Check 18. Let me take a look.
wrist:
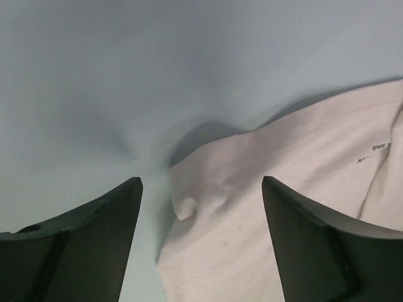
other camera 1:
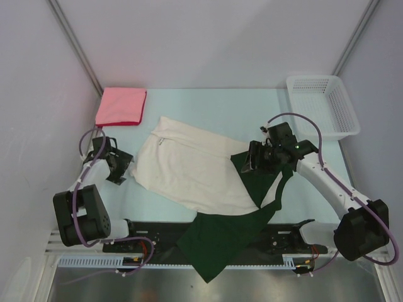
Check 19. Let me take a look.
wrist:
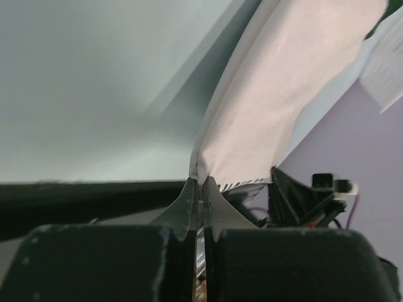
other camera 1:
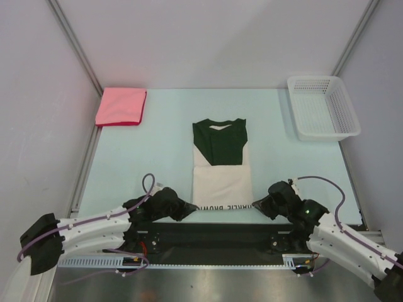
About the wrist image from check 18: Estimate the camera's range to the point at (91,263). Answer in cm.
8.4cm

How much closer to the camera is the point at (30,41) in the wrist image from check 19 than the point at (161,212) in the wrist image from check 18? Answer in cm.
12.1cm

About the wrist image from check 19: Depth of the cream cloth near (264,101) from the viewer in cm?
19.0cm

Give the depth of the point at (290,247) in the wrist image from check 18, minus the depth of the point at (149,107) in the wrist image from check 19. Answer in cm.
-3.1cm

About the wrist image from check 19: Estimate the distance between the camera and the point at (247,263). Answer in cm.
3.1cm

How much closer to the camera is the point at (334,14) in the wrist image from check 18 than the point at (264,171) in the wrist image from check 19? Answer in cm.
14.5cm

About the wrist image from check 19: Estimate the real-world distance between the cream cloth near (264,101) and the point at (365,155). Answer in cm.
64.3cm

